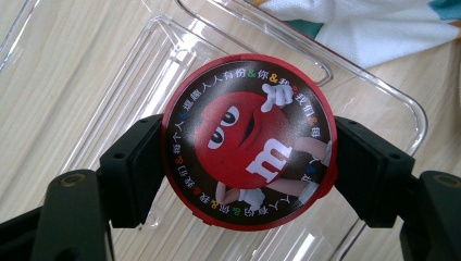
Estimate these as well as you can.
**Question:** width of the round red candy tin in inches? Just the number.
**Answer:** 2.3

**Question:** How far away from the viewer does the round red candy tin sit in inches? Just the number.
**Answer:** 3.0

